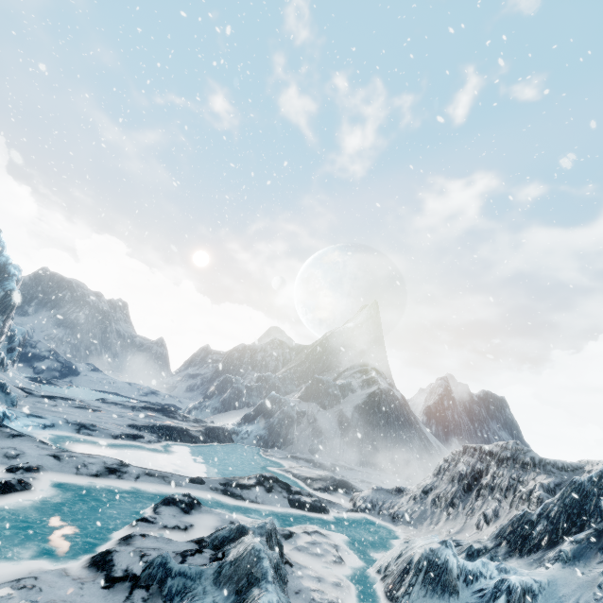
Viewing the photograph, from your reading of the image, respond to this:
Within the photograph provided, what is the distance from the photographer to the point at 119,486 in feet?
37.0

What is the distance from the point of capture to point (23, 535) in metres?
7.21

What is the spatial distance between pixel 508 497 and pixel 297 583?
39.5ft

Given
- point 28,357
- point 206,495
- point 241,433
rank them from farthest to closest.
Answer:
point 28,357
point 241,433
point 206,495

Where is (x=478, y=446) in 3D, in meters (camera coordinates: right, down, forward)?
(10.06, 8.34, 17.08)

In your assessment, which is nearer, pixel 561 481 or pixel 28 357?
pixel 561 481

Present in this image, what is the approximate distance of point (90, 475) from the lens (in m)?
11.2

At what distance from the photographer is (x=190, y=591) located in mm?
5594

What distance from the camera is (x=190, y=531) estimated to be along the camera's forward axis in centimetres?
886

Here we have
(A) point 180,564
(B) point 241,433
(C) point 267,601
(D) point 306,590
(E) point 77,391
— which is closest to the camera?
(C) point 267,601

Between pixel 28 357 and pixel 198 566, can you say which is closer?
pixel 198 566

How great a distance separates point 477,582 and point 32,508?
12.3 m

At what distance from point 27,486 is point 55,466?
7.68 feet

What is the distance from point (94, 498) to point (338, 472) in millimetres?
21602

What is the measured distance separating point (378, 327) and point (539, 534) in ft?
202

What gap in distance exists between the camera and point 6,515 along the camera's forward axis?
7786 millimetres

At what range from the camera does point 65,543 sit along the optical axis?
7.29 metres

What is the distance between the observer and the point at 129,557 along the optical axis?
6.29 meters

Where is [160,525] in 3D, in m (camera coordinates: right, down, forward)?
(-4.02, 6.46, 8.59)

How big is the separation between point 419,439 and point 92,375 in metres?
61.9

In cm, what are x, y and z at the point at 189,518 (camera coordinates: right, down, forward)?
(-360, 706, 971)

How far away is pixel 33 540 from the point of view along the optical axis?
7.12m

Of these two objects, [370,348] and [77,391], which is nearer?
[77,391]
